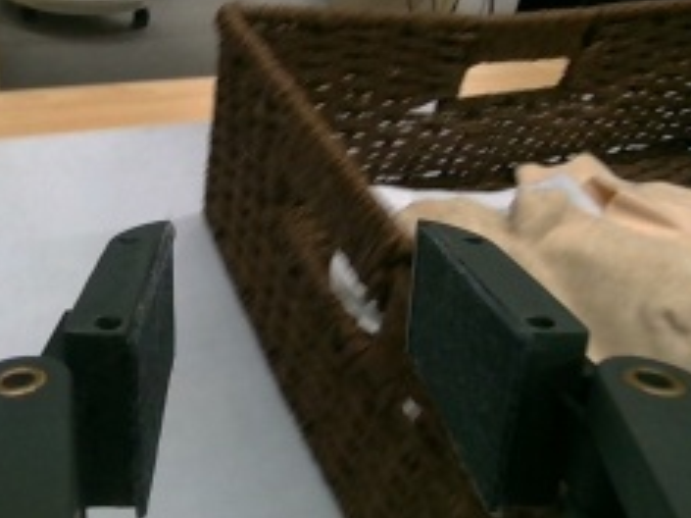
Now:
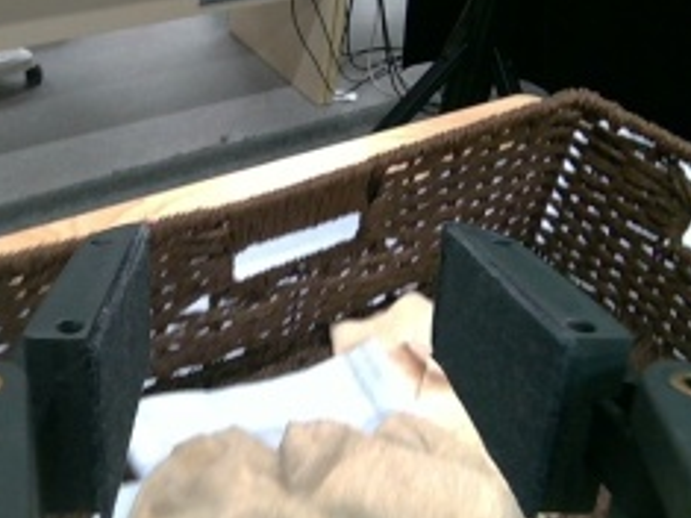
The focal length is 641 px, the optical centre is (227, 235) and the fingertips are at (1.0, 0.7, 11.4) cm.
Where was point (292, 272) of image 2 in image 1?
[503, 101]
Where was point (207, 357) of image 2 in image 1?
[410, 169]
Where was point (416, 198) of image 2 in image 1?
[617, 59]
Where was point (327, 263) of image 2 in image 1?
[532, 101]
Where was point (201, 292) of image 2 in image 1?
[433, 95]
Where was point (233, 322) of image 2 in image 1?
[450, 131]
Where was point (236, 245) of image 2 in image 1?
[473, 57]
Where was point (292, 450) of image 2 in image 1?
[523, 206]
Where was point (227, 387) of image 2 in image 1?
[432, 190]
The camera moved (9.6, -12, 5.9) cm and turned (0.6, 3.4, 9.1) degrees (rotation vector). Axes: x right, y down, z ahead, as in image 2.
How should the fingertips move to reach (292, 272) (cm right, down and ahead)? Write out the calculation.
Same point in image 1: (503, 101)
Lens distortion: small
Without the rotation = (503, 101) rotated by (-0.6, -3.4, -9.1) degrees = (435, 73)
Shift in y = 73 - 272 = -199 px
Pixels from centre = 73 - 235 = -162 px
Depth = (focal length * move down - pixels from centre * move ahead) / shift = (641 * (-12) - (-162) * 5.9) / (-199) = (-7692 - (-955.8)) / (-199) = -6736.2 / (-199) = 33.9 cm
Right of the camera = (x - centre x) * depth / focal length = (292 - 227) * 33.9 / 641 = 3.4 cm
Down from the camera = (y - centre y) * depth / focal length = (272 - 235) * 33.9 / 641 = 2.0 cm
Offset = (right, down, depth) - fingertips = (3.4, 2.0, 33.9) - (1.0, 0.7, 11.4) = (2.4, 1.3, 22.5) cm
Between the fingers? no
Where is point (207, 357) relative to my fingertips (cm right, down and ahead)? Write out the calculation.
Same point in image 1: (410, 169)
Lens distortion: small
Without the rotation = (410, 169) rotated by (-0.6, -3.4, -9.1) degrees = (358, 152)
Shift in y = 152 - 357 = -205 px
Pixels from centre = 152 - 235 = -83 px
Depth = (focal length * move down - pixels from centre * move ahead) / shift = (641 * (-12) - (-83) * 5.9) / (-205) = (-7692 - (-489.7)) / (-205) = -7202.3 / (-205) = 35.1 cm
Right of the camera = (x - centre x) * depth / focal length = (207 - 227) * 35.1 / 641 = -1.1 cm
Down from the camera = (y - centre y) * depth / focal length = (357 - 235) * 35.1 / 641 = 6.7 cm
Offset = (right, down, depth) - fingertips = (-1.1, 6.7, 35.1) - (1.0, 0.7, 11.4) = (-2.1, 6.0, 23.7) cm
Between the fingers? no
